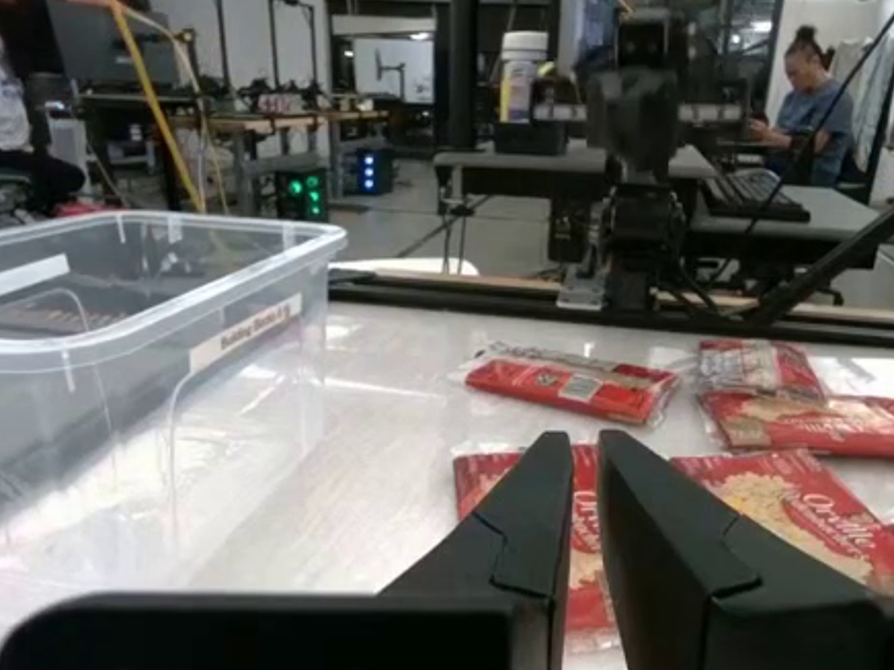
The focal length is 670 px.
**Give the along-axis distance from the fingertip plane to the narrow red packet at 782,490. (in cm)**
26.9 centimetres

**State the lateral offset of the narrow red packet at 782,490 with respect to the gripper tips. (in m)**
0.151 metres right

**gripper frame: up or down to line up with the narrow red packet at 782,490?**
down

